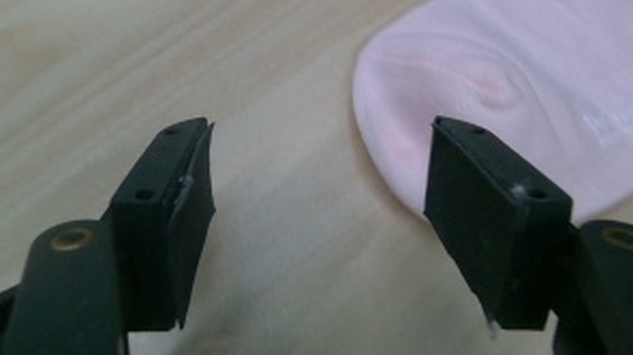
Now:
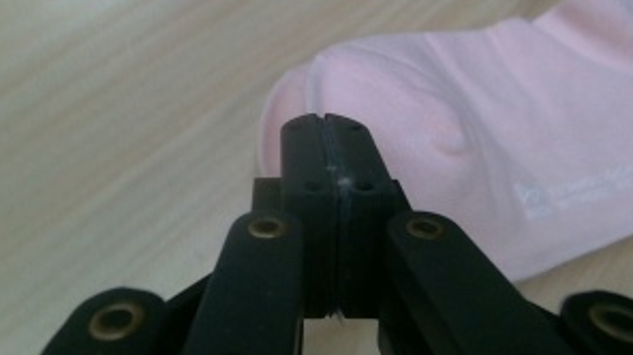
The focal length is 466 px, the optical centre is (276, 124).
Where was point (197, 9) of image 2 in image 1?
out of view
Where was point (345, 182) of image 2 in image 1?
on the gripper
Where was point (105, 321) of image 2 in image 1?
on the gripper
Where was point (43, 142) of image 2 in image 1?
out of view
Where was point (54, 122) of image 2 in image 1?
out of view
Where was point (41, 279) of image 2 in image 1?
out of view
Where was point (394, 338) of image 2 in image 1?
on the gripper
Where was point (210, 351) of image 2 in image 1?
on the gripper
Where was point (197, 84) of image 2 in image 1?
out of view
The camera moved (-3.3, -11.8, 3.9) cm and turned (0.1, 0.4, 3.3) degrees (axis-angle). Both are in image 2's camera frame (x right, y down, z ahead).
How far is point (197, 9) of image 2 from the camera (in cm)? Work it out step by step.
Same point in image 1: out of view, so can't triangulate
Depth ≈ 17.6 cm
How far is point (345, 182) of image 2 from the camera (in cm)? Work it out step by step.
Same point in image 1: it moves with the camera, so can't triangulate
Depth ≈ 8.3 cm
